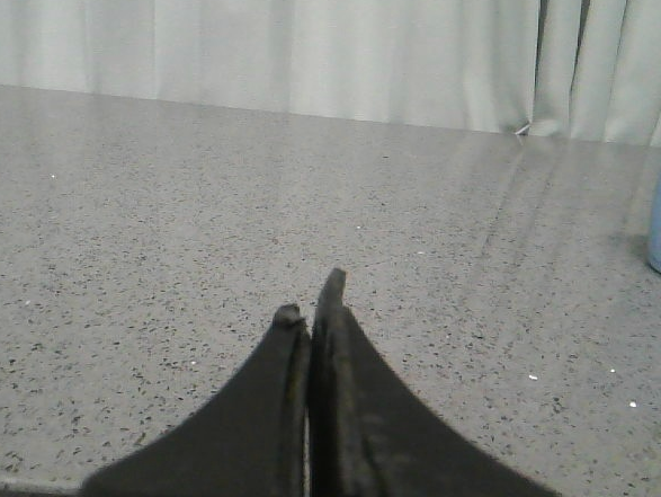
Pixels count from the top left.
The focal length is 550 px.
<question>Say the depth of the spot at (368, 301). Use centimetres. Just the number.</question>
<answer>31.9</answer>
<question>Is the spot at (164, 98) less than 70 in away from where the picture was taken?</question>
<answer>Yes.</answer>
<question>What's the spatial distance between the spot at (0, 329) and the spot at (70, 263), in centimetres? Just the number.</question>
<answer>7.1</answer>
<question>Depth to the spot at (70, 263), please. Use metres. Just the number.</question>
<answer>0.325</answer>
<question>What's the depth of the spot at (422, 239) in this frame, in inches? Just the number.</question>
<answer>16.1</answer>
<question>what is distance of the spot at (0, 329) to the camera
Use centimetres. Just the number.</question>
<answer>26.1</answer>
